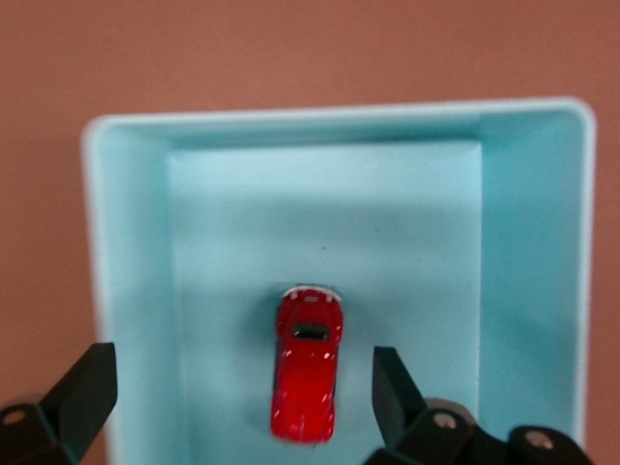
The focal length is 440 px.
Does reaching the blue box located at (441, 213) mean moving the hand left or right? Right.
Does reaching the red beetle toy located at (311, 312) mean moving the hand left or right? Right.
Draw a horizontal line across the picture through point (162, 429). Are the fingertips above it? Yes.
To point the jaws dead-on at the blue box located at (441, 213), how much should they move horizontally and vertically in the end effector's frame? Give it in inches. Right: 5.0 inches; up: 1.2 inches.
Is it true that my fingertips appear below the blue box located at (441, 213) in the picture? Yes.
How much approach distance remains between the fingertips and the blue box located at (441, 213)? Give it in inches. Roughly 5.8 inches.
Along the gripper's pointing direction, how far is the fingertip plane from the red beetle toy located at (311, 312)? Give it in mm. Roughly 126 millimeters.
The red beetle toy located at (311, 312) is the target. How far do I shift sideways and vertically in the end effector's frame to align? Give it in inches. Right: 1.4 inches; down: 1.2 inches.
